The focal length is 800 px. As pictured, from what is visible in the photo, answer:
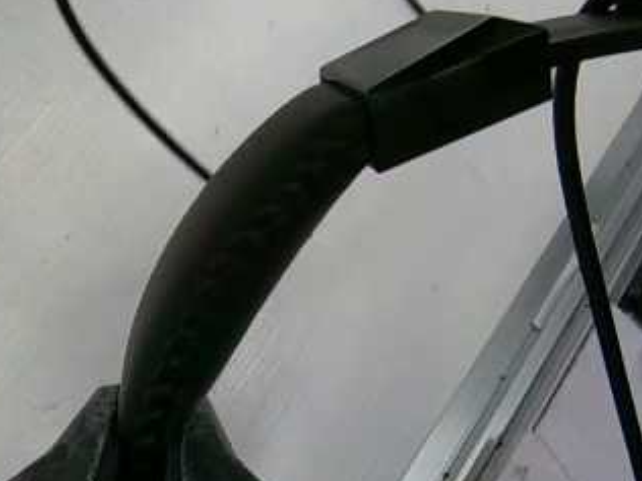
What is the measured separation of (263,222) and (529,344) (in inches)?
14.05

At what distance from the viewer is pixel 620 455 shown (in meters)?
0.454

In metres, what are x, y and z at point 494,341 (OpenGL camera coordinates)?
(0.089, -0.054, -0.432)

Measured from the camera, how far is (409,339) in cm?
40.9

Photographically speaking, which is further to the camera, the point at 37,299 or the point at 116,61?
the point at 116,61

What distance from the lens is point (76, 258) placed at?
0.341 m

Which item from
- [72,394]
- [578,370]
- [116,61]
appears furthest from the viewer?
[578,370]

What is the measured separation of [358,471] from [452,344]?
8.4cm

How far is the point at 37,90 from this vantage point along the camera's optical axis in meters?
0.348

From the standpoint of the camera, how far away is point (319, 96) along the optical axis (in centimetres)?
11.6

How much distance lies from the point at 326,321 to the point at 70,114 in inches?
6.08

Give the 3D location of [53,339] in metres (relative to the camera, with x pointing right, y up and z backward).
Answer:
(-0.114, -0.042, -0.329)

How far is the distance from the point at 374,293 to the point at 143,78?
0.502 ft

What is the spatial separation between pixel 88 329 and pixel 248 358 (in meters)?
0.076

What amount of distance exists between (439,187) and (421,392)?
107 millimetres

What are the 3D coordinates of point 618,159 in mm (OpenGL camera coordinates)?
(166, 44, -493)

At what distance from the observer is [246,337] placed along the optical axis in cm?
37.0

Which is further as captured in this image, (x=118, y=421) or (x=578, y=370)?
(x=578, y=370)

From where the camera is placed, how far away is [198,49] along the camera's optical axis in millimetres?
388

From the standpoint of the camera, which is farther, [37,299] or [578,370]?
[578,370]

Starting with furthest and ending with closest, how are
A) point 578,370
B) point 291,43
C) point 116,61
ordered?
point 578,370 → point 291,43 → point 116,61

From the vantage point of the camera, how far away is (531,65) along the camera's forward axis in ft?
0.378

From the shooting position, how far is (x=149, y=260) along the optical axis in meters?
0.356
